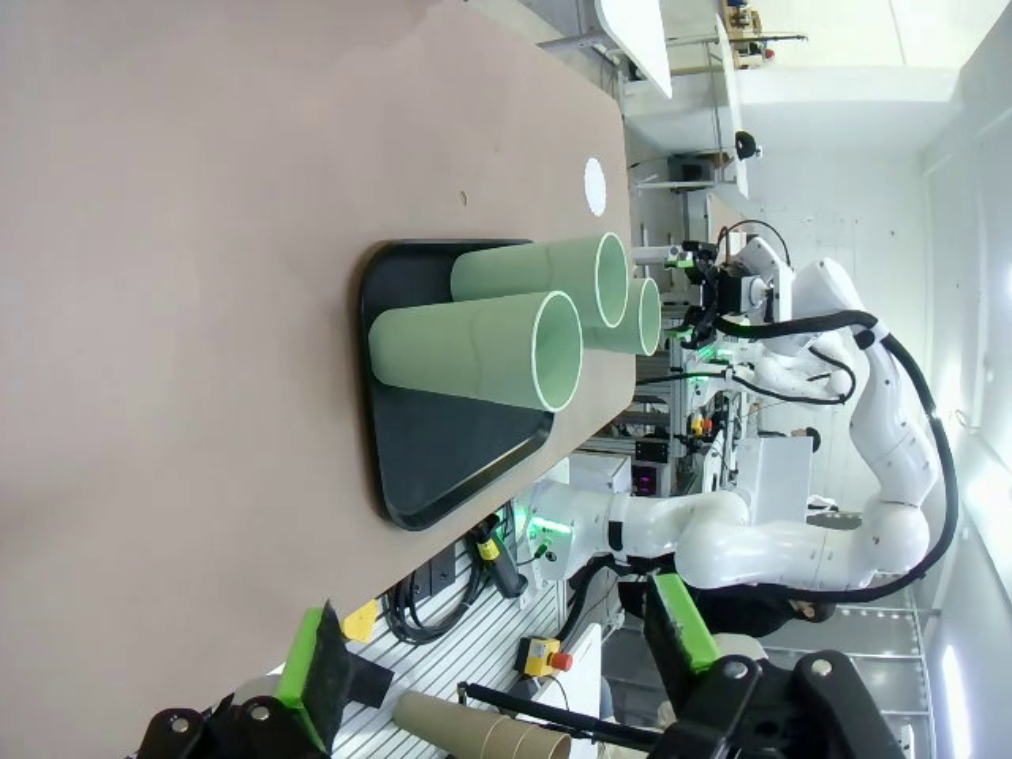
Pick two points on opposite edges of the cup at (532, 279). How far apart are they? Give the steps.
Physical size ≈ 17.1 cm
Endpoints: (451, 279), (628, 279)
Size in pixels = 628 - 451 = 177 px
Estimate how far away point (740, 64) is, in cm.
357.7
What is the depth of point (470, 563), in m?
0.886
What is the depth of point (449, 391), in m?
0.433
